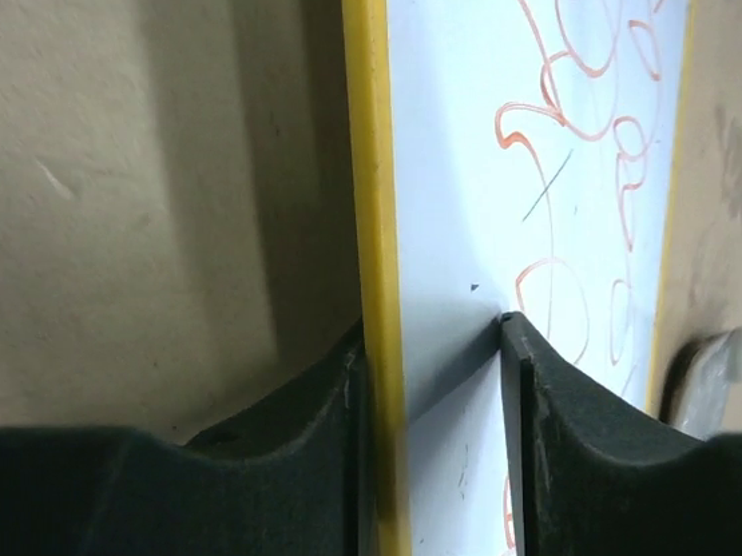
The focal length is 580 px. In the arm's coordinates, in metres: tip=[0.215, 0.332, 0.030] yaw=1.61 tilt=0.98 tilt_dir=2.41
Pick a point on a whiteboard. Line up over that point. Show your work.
Whiteboard: at (472, 135)
Spot straight below the gripper: (440, 365)
Offset right in the picture ≈ 0.005 m
Offset up in the picture ≈ 0.058 m
Picture right, in the arm's axes = (cos(yaw), sin(yaw)) = (cos(1.61), sin(1.61)) = (-0.039, 0.999)
Picture up, in the arm's axes = (-sin(yaw), cos(yaw)) = (-0.999, -0.039)
Move = offset right · picture right + offset up · picture up = 0.005 · (-0.039, 0.999) + 0.058 · (-0.999, -0.039) = (-0.058, 0.003) m
New position = tip + move = (0.215, 0.332) + (-0.058, 0.003) = (0.157, 0.335) m
Distance to move = √((-0.058)² + 0.003²) = 0.058 m
Lined up before the move (within 0.02 m)? 0.058 ≥ 0.02, so no
